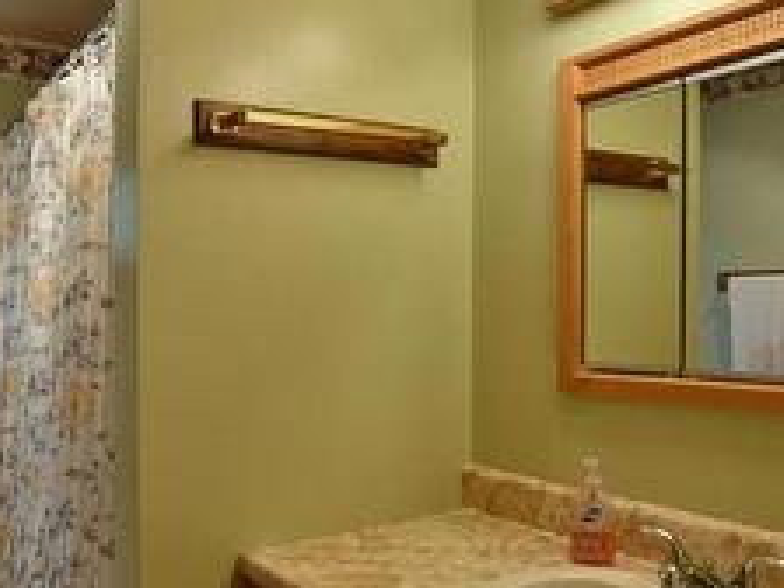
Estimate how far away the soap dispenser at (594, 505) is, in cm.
125.5
